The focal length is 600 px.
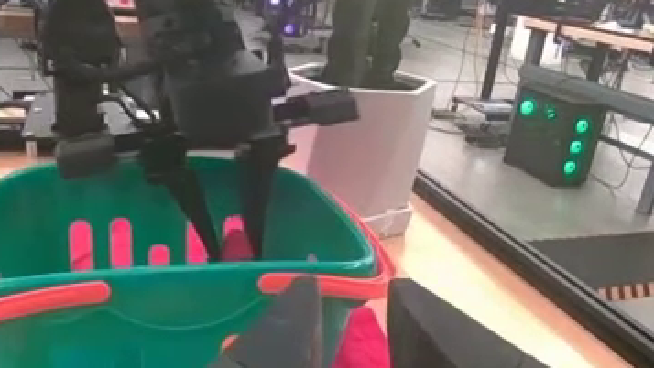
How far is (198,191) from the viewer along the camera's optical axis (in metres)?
0.370

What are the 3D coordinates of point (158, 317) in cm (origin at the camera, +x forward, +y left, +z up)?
(27.1, 8.0, -6.3)

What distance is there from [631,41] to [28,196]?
2711mm

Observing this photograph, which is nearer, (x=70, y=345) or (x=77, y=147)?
(x=70, y=345)

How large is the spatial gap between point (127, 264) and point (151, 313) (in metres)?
0.149

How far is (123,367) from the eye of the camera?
0.280 meters

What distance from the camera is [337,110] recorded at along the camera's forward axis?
38.0 centimetres

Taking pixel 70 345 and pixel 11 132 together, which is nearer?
pixel 70 345

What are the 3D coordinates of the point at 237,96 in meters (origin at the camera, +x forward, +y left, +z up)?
(0.325, 0.050, 0.048)

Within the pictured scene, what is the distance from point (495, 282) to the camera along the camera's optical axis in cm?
50.6

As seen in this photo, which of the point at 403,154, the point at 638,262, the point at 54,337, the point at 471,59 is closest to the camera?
the point at 54,337

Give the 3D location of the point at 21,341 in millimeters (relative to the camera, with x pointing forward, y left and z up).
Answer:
(259, 141, -72)

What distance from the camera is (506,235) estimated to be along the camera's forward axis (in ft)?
1.847

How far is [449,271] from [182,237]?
0.776ft

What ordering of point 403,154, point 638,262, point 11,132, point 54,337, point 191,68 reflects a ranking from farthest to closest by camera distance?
1. point 638,262
2. point 11,132
3. point 403,154
4. point 191,68
5. point 54,337

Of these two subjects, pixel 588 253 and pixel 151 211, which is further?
pixel 588 253

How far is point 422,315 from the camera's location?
88 mm

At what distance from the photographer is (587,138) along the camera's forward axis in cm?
310.9

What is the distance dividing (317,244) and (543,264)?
0.751ft

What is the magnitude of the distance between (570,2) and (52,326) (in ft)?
11.603

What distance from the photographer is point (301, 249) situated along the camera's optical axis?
0.407 m

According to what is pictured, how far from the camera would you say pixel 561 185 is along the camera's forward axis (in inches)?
124.68

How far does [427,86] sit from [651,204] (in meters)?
2.853
